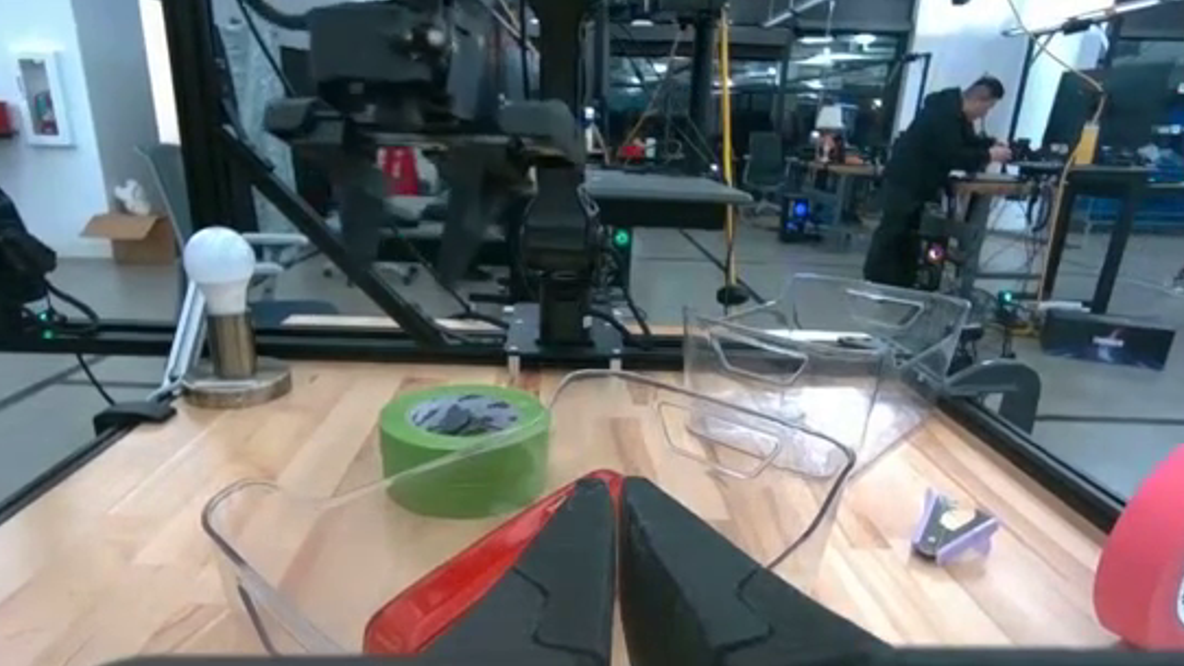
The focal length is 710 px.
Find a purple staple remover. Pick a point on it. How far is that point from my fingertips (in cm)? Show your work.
Where the fingertips would meet: at (618, 507), depth ≈ 10.9 cm
Purple staple remover: at (957, 531), depth ≈ 44.3 cm
Ahead = object depth - fingertip depth = 44.3 - 10.9 = 33.4 cm
Right of the fingertips ≈ 24.6 cm
Down from the fingertips ≈ 7.3 cm
Total distance = √(ahead² + right² + down²) = √(33.4² + 24.6² + 7.3²) = 42.1 cm
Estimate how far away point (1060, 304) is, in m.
4.00
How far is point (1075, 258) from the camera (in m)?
4.52
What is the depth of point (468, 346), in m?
0.77
